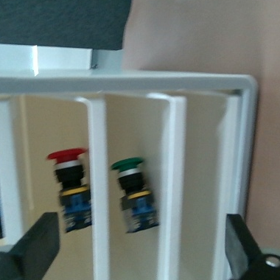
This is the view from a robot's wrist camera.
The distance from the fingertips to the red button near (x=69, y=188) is 0.181 meters.
